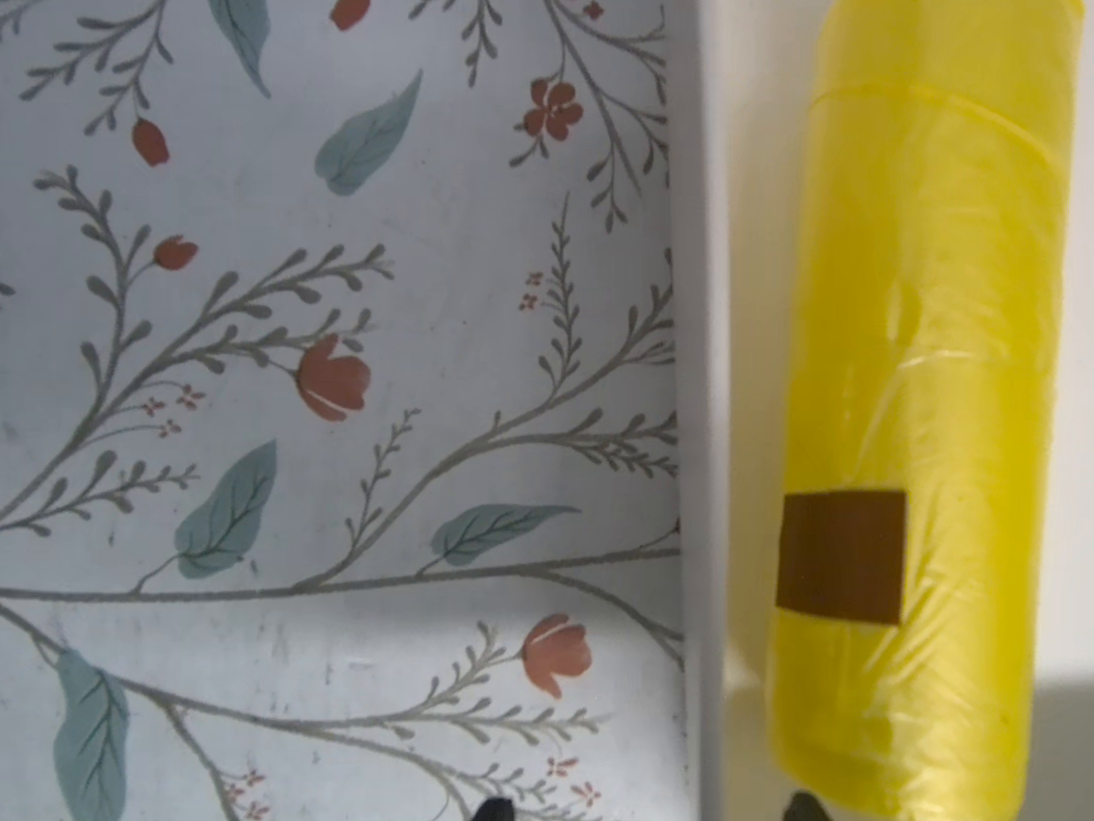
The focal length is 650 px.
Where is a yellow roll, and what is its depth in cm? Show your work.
Location: (946, 58)
Opposite edges: (790, 377), (1051, 396)
Apparent span = √((1051 − 790)² + (396 − 377)²) = 262 px
Real span ≈ 4.2 cm
Depth = focal length × real span ÷ apparent span = 650 × 4.2 ÷ 262 = 10.4 cm
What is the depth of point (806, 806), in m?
0.091
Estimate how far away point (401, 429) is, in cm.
14.3
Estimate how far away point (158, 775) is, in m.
0.137
